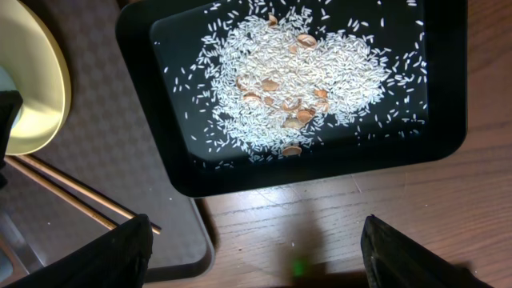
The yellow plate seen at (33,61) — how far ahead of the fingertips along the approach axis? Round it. 22 centimeters
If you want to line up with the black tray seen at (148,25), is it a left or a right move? left
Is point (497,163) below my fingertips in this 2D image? no
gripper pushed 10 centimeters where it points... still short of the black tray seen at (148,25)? yes
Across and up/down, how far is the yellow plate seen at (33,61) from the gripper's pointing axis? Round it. left by 24 centimeters, then up by 4 centimeters
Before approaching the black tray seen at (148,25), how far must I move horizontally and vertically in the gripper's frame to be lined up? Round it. left by 10 centimeters, then up by 7 centimeters
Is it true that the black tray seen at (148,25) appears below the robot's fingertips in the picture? no
